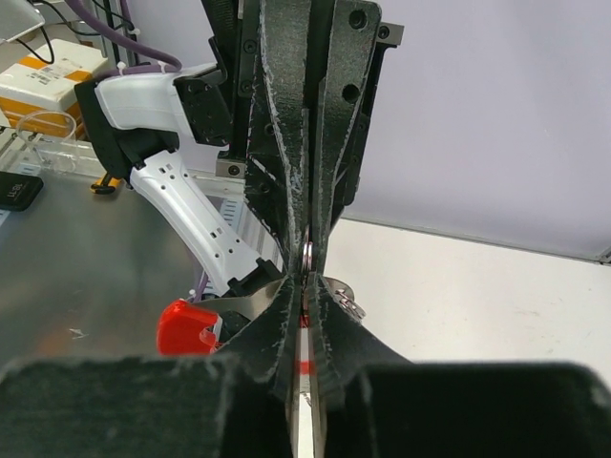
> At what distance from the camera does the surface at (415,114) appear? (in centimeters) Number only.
67.3
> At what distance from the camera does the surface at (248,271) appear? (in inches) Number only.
21.3
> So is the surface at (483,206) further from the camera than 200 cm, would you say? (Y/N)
N
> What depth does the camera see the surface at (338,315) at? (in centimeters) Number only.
10.2
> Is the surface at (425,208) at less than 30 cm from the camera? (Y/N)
N
